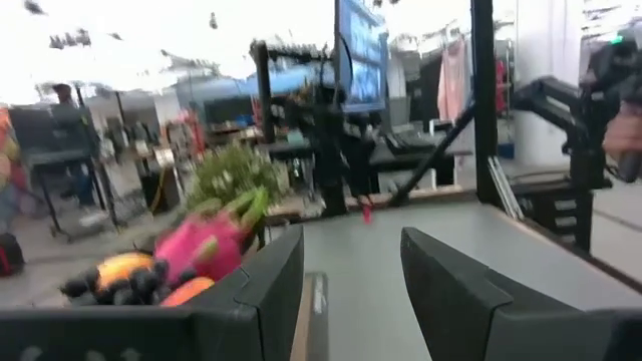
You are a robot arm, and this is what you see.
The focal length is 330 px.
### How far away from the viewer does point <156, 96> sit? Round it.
The camera is 382 cm from point <156, 96>.

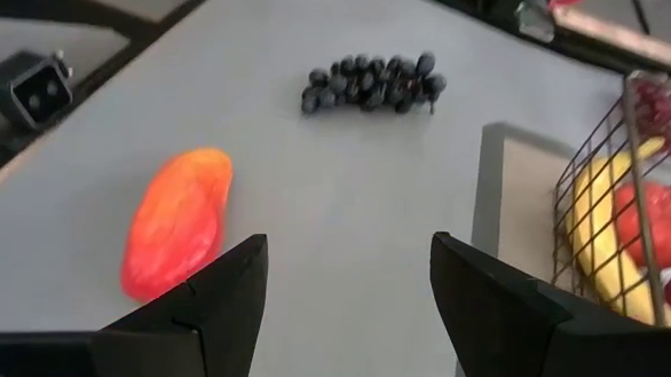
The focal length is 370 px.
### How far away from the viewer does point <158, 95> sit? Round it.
The camera is 35 cm from point <158, 95>.

